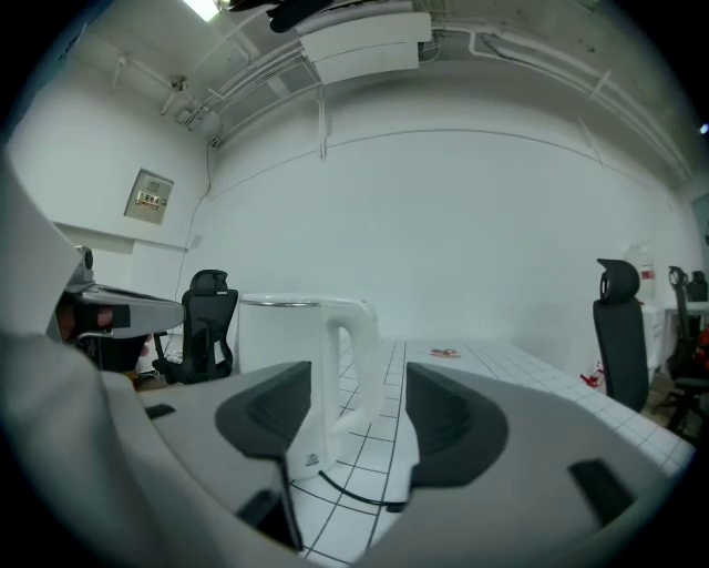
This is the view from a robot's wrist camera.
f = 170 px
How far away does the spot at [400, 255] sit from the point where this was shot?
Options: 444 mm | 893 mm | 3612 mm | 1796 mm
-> 893 mm
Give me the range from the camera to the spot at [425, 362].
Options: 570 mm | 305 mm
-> 570 mm
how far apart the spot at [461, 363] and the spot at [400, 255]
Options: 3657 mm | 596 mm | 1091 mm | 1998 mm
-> 596 mm
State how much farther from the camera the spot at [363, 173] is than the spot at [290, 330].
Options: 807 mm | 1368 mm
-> 807 mm
